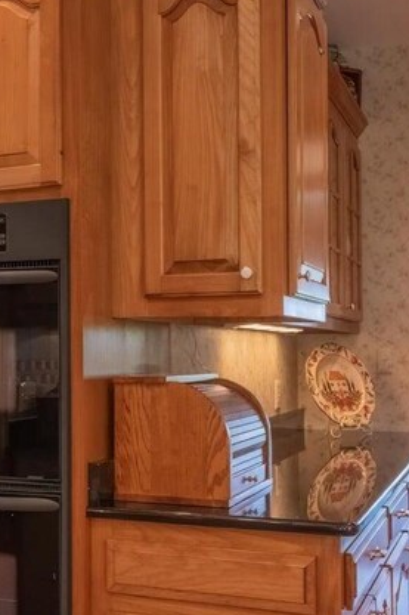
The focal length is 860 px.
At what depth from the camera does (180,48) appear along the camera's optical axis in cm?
224

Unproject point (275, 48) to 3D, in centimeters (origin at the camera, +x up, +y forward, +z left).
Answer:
(63, 217, -17)

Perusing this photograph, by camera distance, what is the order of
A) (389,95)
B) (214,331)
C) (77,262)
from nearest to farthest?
(77,262) < (214,331) < (389,95)

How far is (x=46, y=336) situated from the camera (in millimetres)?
2064

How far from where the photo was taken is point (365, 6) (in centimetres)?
377

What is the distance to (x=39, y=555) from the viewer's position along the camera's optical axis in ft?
6.72

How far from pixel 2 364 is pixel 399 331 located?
8.20 feet

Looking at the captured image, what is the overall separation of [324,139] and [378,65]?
1.88 m

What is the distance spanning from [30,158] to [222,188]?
482 millimetres

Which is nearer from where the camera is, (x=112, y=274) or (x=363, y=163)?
(x=112, y=274)

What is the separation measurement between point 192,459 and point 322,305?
0.89 metres

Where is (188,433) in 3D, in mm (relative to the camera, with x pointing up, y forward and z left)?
(-310, 2099, 42)

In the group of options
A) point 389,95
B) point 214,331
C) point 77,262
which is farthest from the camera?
point 389,95

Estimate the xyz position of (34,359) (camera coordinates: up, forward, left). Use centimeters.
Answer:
(-13, 207, 42)

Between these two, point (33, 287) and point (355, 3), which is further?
point (355, 3)

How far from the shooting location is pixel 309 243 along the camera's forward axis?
2409 millimetres

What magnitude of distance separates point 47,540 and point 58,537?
0.10ft

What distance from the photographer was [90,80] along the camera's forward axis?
216 centimetres

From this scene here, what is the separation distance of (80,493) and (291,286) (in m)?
0.73

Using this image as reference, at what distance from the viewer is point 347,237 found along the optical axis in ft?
12.4

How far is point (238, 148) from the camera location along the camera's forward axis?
7.15 feet

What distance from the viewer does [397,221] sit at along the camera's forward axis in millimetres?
4218

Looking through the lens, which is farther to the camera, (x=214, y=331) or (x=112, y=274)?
(x=214, y=331)
